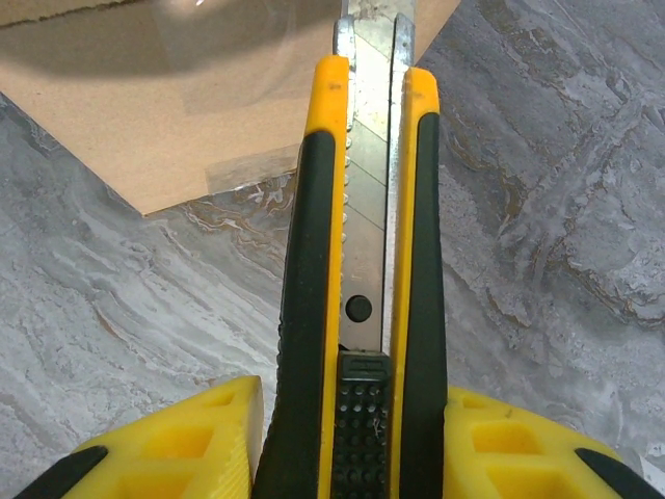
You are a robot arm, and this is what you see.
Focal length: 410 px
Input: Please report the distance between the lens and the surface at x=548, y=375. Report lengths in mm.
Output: Maybe 275 millimeters.
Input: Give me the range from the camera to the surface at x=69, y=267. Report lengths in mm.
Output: Maybe 218 millimeters.
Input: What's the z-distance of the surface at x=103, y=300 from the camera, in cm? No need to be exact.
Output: Maybe 22 centimeters.
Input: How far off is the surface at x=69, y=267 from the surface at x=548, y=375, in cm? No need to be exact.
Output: The distance is about 31 centimeters.
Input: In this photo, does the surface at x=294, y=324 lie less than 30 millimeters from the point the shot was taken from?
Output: no
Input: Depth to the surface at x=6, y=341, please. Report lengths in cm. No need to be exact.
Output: Roughly 21 centimeters.
